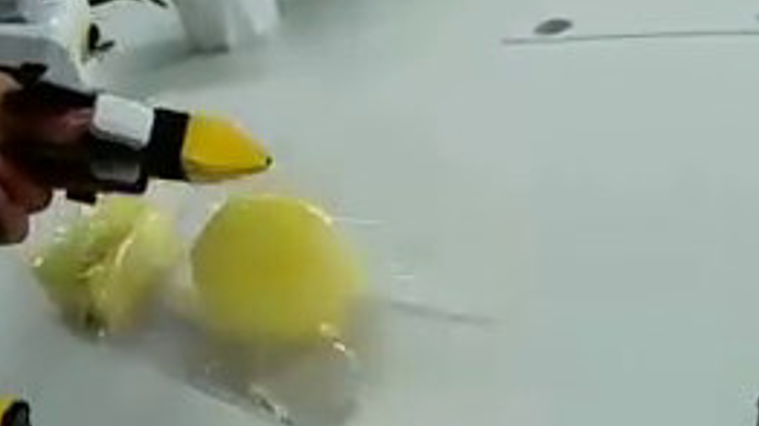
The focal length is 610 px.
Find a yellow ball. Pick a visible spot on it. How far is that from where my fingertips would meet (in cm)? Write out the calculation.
Where the fingertips would meet: pixel (447, 388), depth ≈ 12.8 cm
Yellow ball: pixel (279, 279), depth ≈ 29.9 cm
Ahead = object depth - fingertip depth = 29.9 - 12.8 = 17.1 cm
Right of the fingertips ≈ -7.0 cm
Down from the fingertips ≈ 1.5 cm
Total distance = √(ahead² + right² + down²) = √(17.1² + (-7.0)² + 1.5²) = 18.5 cm
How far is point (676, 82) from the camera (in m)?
0.445
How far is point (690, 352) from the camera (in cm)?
24.2
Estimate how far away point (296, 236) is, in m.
0.307
